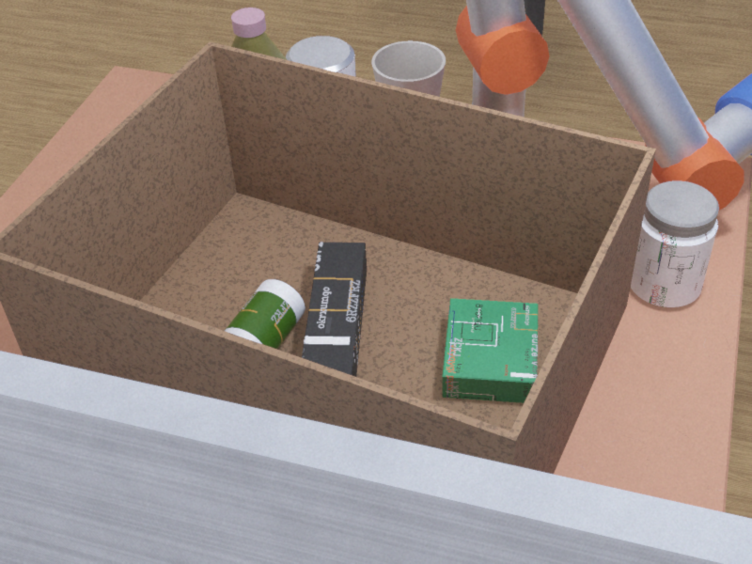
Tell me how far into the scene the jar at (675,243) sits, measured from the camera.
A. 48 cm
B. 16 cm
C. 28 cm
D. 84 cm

D. 84 cm

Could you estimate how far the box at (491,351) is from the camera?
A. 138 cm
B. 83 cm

B. 83 cm

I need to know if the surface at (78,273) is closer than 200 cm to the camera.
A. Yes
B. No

A. Yes

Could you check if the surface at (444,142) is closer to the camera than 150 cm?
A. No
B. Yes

B. Yes

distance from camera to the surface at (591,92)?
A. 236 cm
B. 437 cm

A. 236 cm

